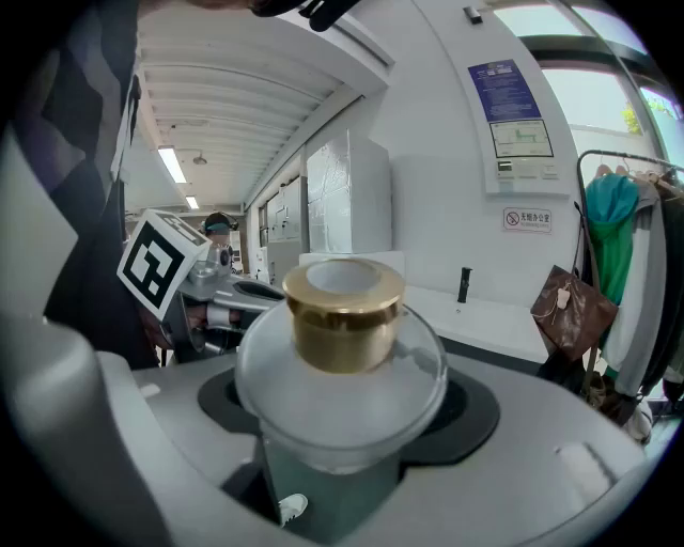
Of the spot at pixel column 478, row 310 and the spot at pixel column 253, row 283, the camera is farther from the spot at pixel column 478, row 310.
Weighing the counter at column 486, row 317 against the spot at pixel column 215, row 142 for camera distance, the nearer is the counter at column 486, row 317.
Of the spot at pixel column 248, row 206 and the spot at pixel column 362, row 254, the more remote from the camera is the spot at pixel column 248, row 206.
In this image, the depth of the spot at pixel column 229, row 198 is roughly 3.9 m.
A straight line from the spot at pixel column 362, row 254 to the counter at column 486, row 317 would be 0.6 m long.
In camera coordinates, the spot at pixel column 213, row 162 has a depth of 2.1 m.
